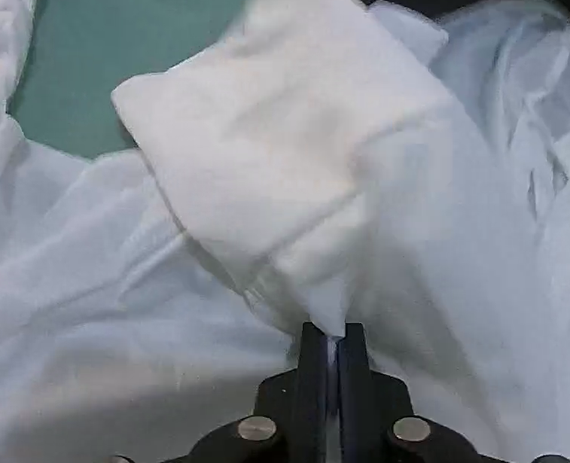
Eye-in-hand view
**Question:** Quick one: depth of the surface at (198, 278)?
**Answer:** 0.143 m.

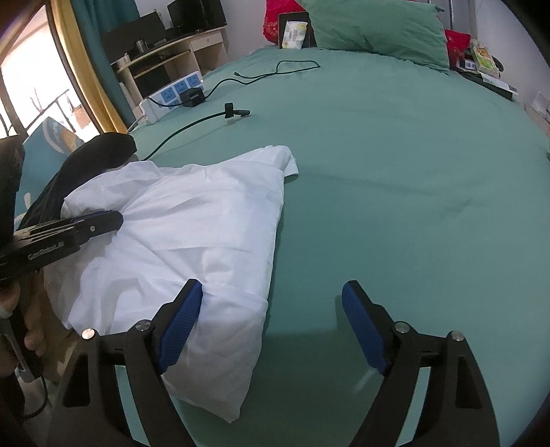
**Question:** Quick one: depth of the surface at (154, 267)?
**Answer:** 0.128 m.

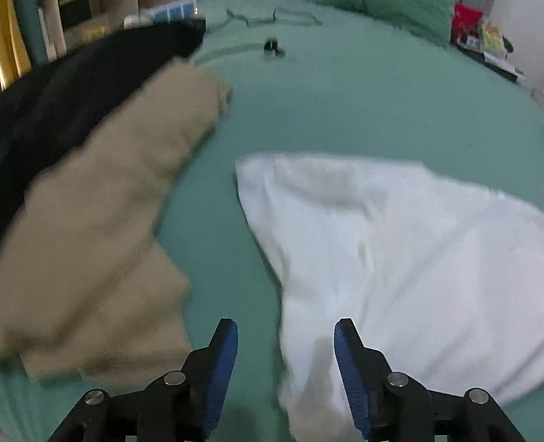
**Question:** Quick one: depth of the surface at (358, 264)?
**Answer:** 0.188 m.

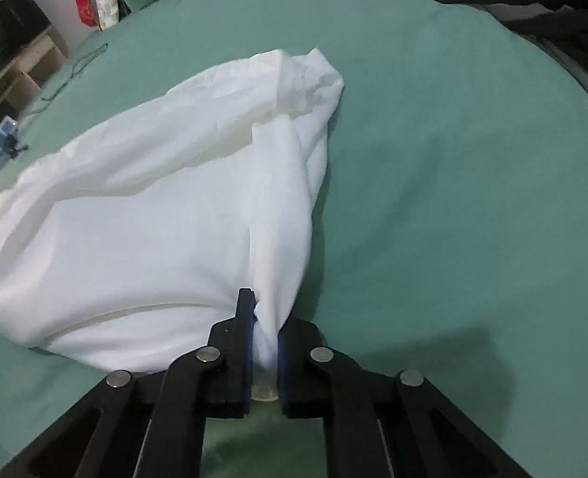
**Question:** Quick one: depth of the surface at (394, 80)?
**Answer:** 0.168 m.

